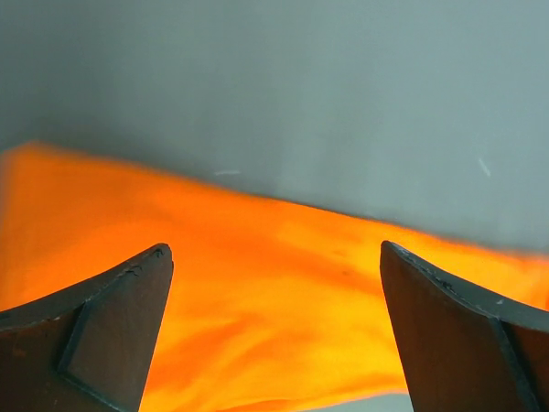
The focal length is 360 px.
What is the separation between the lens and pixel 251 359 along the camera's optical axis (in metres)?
0.235

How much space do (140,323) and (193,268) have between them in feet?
0.308

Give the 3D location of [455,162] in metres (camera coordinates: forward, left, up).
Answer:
(0.333, -0.169, 0.041)

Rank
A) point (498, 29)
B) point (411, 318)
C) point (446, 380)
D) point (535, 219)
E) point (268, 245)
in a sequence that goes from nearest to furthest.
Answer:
point (446, 380) → point (411, 318) → point (268, 245) → point (498, 29) → point (535, 219)

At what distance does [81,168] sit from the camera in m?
0.173

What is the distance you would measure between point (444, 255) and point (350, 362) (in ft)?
0.416

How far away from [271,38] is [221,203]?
10.6cm

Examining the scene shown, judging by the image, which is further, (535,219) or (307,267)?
(535,219)

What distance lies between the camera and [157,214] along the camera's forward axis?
0.629 feet

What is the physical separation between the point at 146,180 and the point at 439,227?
0.885 ft

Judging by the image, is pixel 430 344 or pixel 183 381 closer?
pixel 430 344

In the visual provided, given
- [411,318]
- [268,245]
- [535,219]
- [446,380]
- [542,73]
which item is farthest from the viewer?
[535,219]

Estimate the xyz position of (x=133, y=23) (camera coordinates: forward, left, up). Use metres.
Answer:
(0.179, 0.072, 0.093)

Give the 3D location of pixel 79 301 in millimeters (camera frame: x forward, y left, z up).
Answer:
(86, 47, -23)

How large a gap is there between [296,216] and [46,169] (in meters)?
0.146

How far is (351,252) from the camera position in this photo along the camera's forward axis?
26.9cm

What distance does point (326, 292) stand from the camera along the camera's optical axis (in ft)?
0.853

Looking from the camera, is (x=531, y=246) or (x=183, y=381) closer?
(x=183, y=381)

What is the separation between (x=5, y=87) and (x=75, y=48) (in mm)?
35

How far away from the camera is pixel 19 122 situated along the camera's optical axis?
161 millimetres

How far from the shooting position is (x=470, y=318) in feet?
0.257

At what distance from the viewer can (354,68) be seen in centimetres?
25.6

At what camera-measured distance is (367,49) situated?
260 mm
